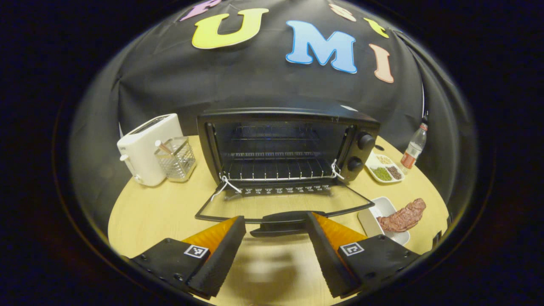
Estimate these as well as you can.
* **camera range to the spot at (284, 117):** 7.2 in
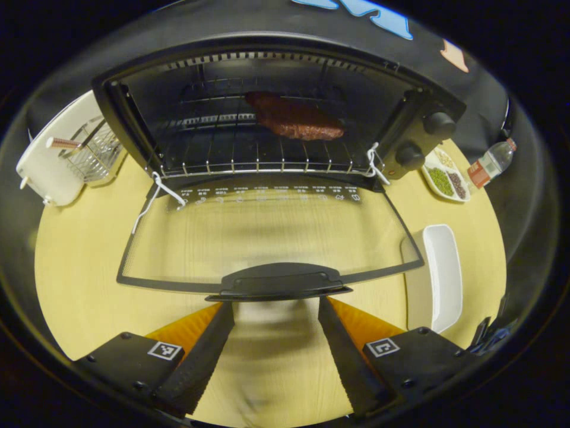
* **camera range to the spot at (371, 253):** 7.5 in
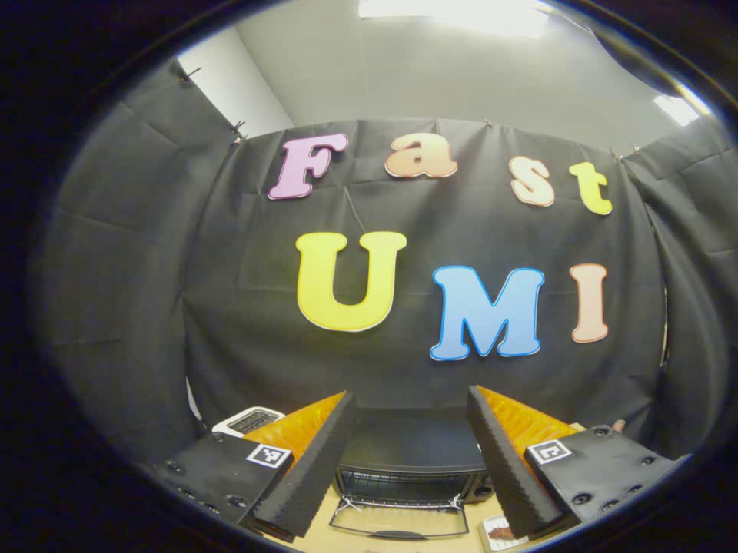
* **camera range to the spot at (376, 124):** 33.3 in
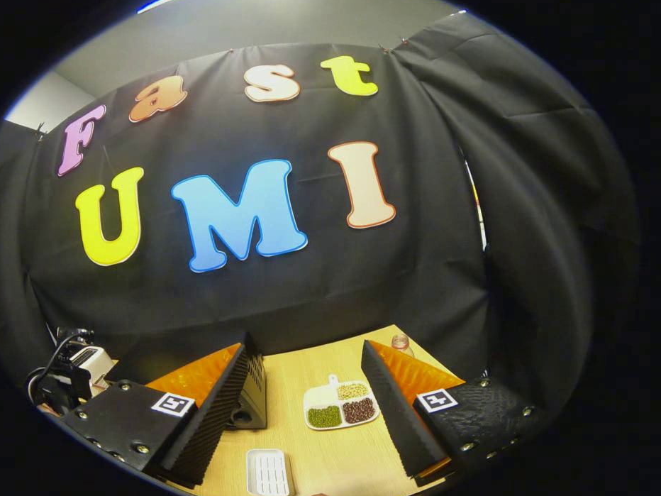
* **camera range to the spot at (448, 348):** 27.2 in
